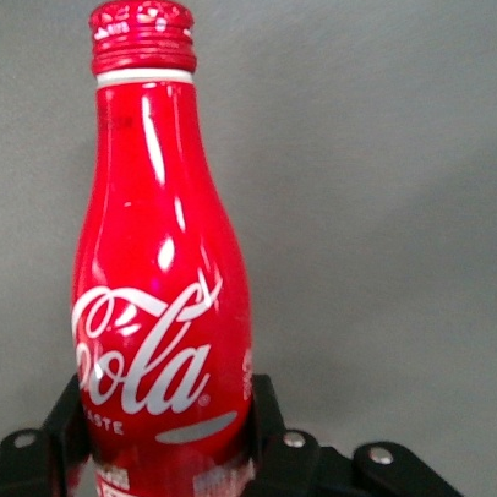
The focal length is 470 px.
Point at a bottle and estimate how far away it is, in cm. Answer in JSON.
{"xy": [160, 295], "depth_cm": 11.0}
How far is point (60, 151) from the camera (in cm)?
21.1
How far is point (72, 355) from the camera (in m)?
0.229
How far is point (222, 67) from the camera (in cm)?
20.5
